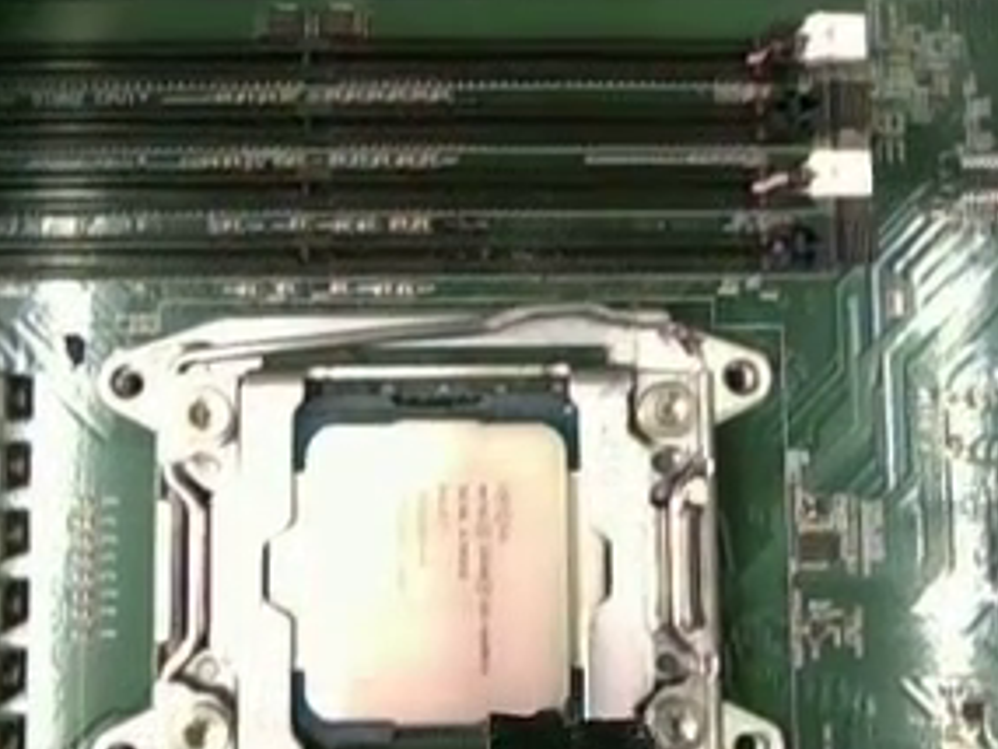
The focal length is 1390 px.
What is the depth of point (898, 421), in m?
0.215
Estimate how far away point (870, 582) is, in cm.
21.2
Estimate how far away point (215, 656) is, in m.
0.204
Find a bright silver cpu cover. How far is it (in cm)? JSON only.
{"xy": [435, 519], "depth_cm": 20.3}
